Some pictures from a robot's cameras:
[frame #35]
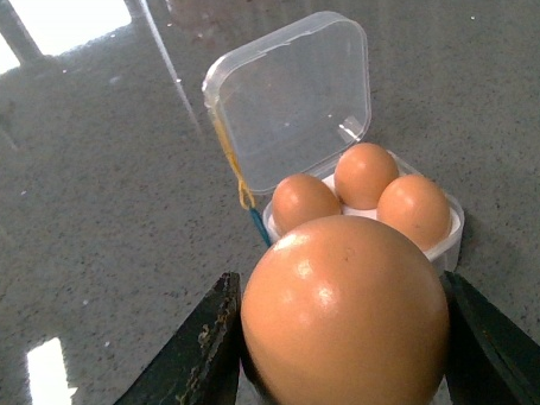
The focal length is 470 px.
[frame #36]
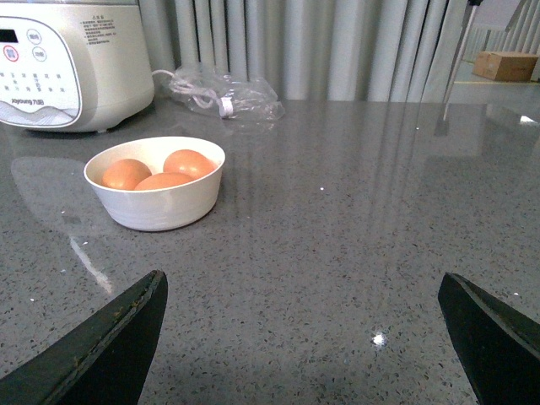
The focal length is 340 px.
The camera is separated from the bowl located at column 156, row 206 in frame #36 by 258 mm.
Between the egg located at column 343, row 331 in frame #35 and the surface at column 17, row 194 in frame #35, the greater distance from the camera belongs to the surface at column 17, row 194 in frame #35.
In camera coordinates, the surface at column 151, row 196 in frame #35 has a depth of 408 mm.
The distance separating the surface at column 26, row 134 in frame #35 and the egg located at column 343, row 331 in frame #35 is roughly 571 mm.
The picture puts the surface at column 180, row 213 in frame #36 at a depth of 272 mm.
